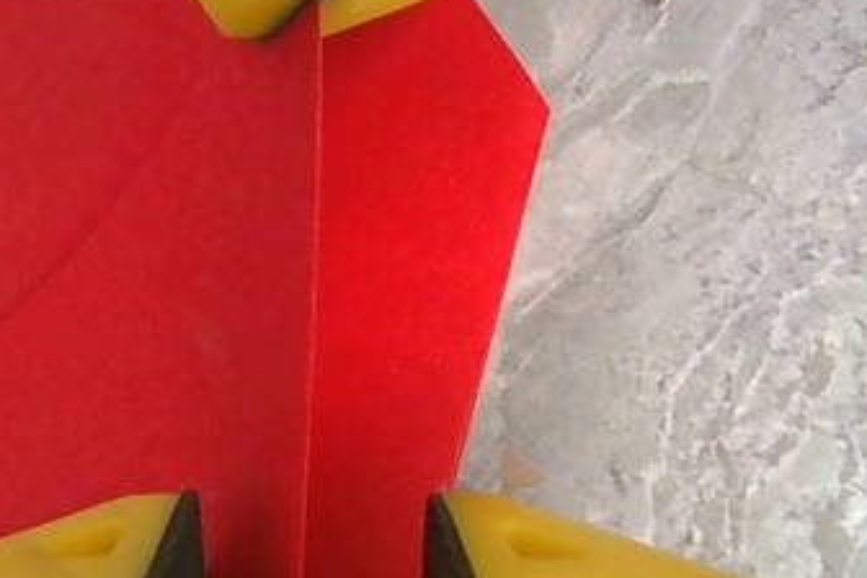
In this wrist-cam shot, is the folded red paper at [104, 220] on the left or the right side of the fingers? I'd say left.
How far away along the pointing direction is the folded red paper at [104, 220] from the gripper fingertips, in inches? Roughly 2 inches ahead of the tips.
